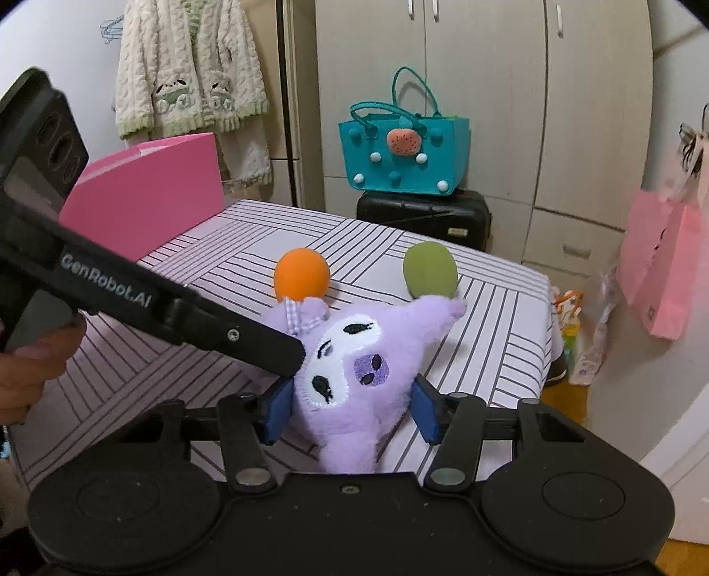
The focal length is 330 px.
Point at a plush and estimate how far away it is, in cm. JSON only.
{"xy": [353, 380], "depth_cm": 13.4}
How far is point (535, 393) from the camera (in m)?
0.162
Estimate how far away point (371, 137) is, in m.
0.739
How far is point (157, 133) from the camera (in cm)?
80.1
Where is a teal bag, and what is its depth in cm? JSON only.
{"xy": [399, 150], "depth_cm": 71.1}
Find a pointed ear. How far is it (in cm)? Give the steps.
Position in the image: (432, 317)
Endpoints: (427, 295), (446, 334)
Apparent size = √((446 − 427)² + (334 − 295)²) = 43 px
True size ≈ 2.1 cm
Depth = focal length × true size / apparent size = 330 × 2.1 / 43 = 16.1 cm
